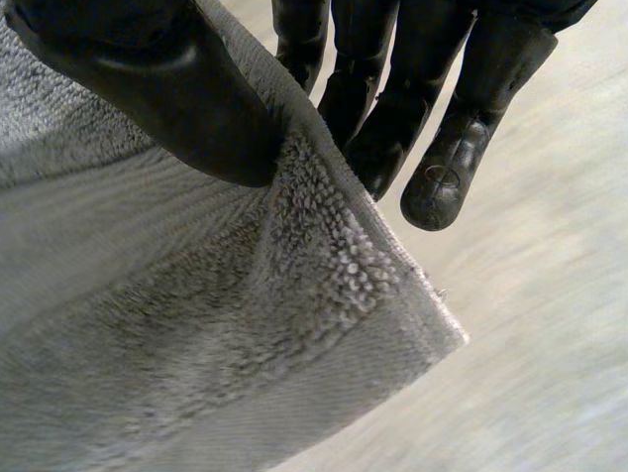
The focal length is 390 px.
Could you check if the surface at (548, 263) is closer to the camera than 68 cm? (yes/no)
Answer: yes
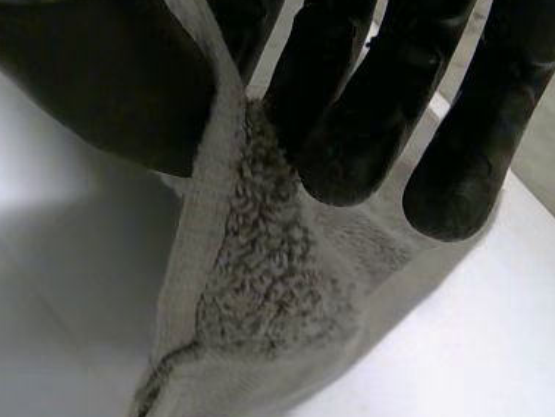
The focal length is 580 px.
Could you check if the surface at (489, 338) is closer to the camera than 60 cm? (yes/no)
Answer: yes
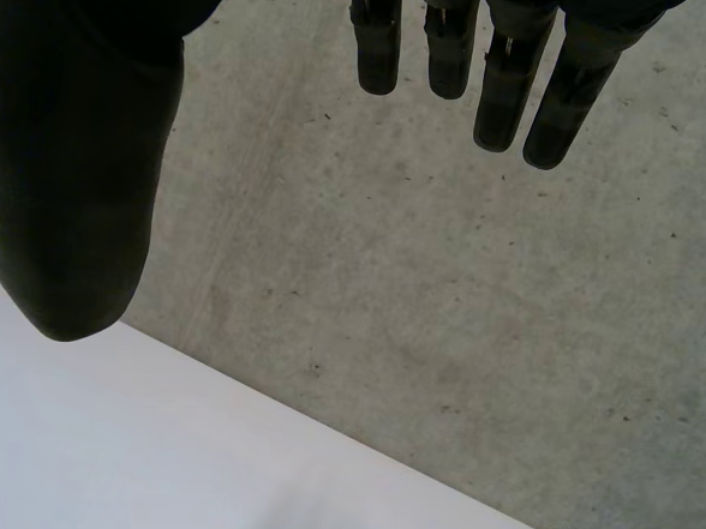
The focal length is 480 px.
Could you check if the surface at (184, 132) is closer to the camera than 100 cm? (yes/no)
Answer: yes
